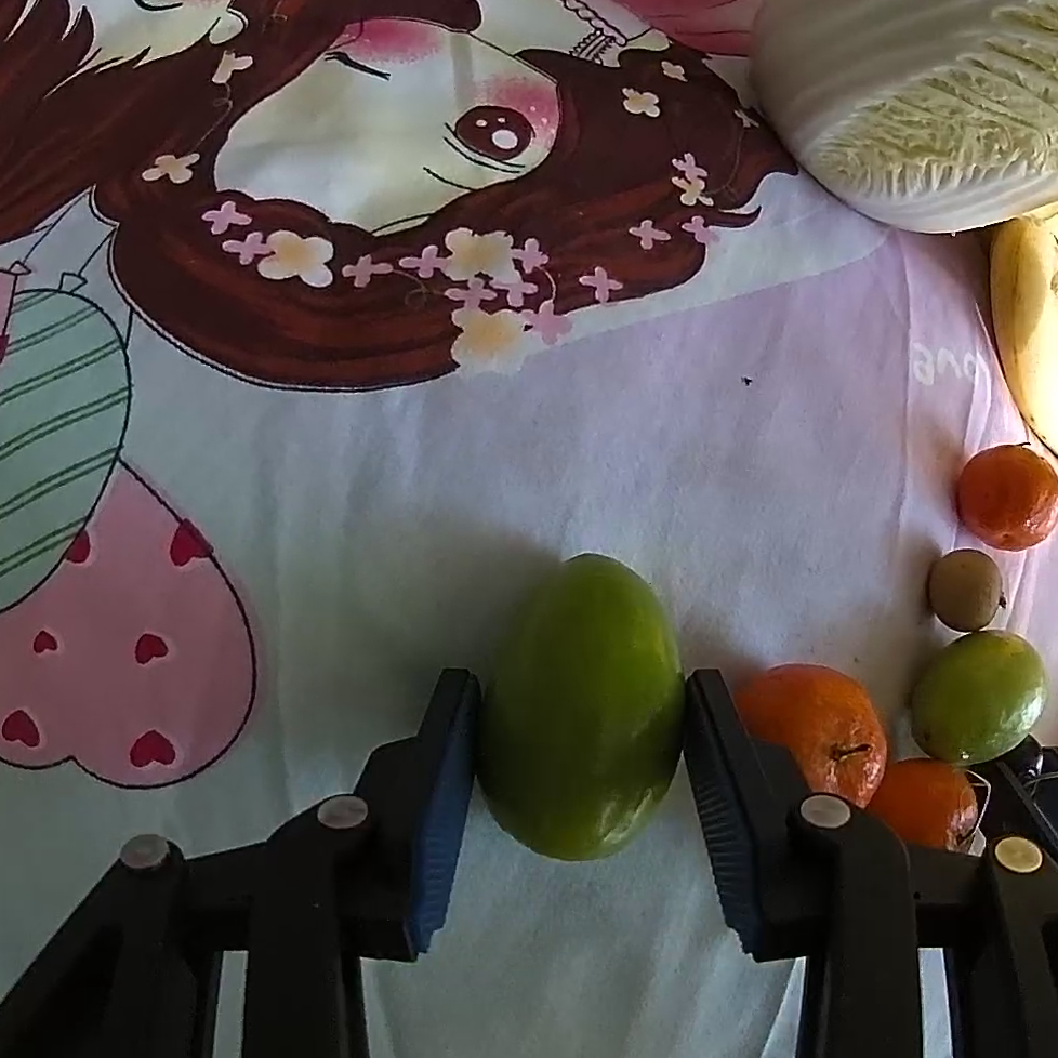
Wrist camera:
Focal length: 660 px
<question>narrower than 2 cm, the green mango?</question>
<answer>no</answer>
<question>Using depth, how far is the green mango @ x=584, y=750 from the cartoon-print cloth @ x=362, y=467?</question>
<answer>6.8 cm</answer>
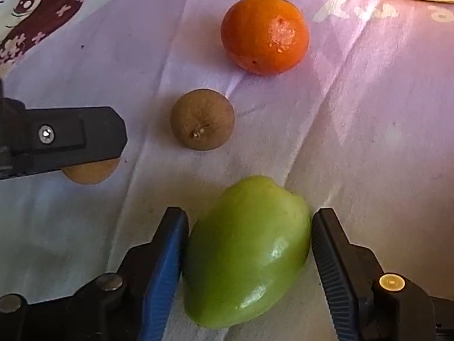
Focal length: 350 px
<question>narrower than 1 cm, the brown longan?</question>
<answer>no</answer>
<question>Using depth, how far is the brown longan @ x=202, y=119 from the green fruit @ x=247, y=252?</question>
<answer>5.7 cm</answer>
